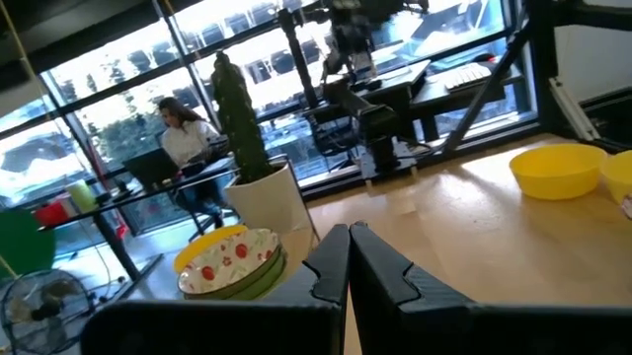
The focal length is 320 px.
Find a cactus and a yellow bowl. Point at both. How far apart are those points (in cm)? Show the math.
Cactus: at (238, 116), depth ≈ 57.2 cm
Yellow bowl: at (560, 161), depth ≈ 51.1 cm
Gap across the image ≈ 54.1 cm
Depth gap = 57.2 − 51.1 = 6.1 cm
Straight-line distance = √(gap across the image² + depth gap²) = √(54.1² + 6.1²) = 54.4 cm
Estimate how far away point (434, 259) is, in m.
0.433
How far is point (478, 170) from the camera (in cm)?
63.9
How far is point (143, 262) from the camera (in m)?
2.988
